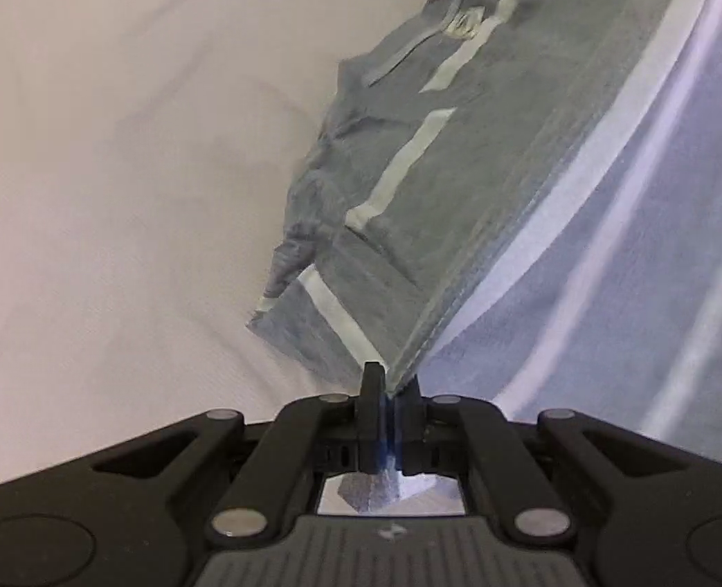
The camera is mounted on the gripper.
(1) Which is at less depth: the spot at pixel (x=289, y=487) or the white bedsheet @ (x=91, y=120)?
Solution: spot at pixel (x=289, y=487)
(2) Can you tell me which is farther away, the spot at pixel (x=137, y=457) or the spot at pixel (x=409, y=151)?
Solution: spot at pixel (x=409, y=151)
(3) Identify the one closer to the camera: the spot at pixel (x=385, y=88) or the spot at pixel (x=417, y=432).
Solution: spot at pixel (x=417, y=432)
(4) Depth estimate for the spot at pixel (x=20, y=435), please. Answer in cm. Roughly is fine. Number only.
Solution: 37
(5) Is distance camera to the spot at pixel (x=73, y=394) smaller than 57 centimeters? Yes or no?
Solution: Yes.
